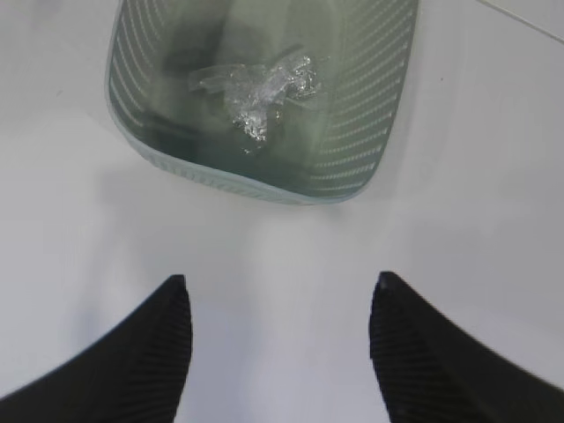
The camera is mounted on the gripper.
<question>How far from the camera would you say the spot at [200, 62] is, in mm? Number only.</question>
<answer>313</answer>
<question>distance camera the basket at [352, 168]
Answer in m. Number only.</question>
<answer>0.266</answer>
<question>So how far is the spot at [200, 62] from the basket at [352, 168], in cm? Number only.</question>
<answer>13.8</answer>
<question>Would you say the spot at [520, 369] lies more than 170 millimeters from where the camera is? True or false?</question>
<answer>false</answer>
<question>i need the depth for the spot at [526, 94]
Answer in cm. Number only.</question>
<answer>39.4</answer>
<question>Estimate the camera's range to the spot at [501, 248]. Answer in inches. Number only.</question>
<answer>14.3</answer>
